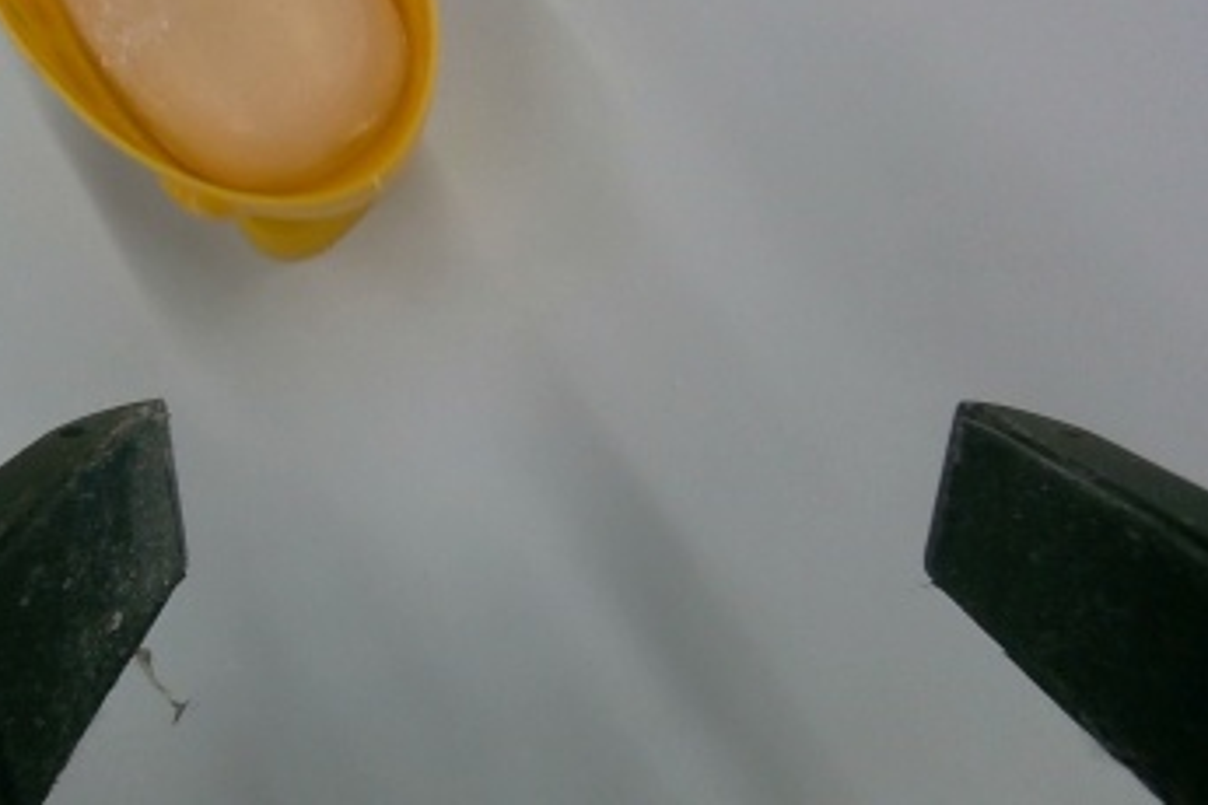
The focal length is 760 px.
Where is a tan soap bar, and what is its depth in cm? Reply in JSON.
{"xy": [250, 54], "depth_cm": 14.7}
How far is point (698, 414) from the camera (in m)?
0.170
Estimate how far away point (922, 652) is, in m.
0.157
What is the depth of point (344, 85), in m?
0.150
